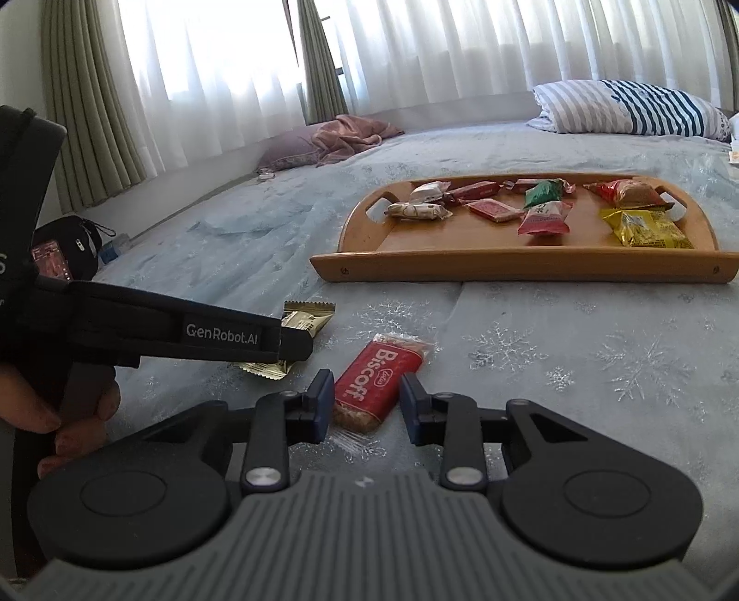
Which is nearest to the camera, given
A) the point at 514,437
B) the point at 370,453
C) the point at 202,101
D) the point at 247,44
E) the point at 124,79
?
the point at 514,437

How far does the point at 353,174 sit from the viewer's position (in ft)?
1.79

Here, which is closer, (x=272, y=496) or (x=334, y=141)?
(x=272, y=496)

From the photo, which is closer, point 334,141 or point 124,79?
point 124,79

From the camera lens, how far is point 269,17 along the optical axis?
1.25m

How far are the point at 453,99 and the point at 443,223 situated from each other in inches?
58.86

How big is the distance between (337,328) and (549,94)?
1.30m

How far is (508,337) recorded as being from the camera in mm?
186

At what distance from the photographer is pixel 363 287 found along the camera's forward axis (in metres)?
0.28

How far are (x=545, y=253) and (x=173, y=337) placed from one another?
0.23 meters

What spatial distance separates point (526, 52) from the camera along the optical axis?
3.948 feet

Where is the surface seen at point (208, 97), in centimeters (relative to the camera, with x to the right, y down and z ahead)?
(-58.1, -72.6, 103.6)

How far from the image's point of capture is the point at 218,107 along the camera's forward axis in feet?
3.55

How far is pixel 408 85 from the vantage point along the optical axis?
1544mm

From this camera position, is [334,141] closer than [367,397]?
No

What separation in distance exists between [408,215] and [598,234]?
202 mm

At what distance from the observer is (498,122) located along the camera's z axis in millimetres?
1415

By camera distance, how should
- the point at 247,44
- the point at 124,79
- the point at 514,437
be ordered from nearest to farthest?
1. the point at 514,437
2. the point at 124,79
3. the point at 247,44

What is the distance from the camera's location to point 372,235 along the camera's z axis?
0.34m

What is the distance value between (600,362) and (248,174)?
1458 mm

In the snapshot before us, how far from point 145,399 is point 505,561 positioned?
0.830 feet

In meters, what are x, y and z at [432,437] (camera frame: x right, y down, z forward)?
(0.020, 0.043, 0.096)

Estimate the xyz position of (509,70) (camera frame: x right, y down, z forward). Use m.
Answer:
(0.693, -1.072, 1.304)
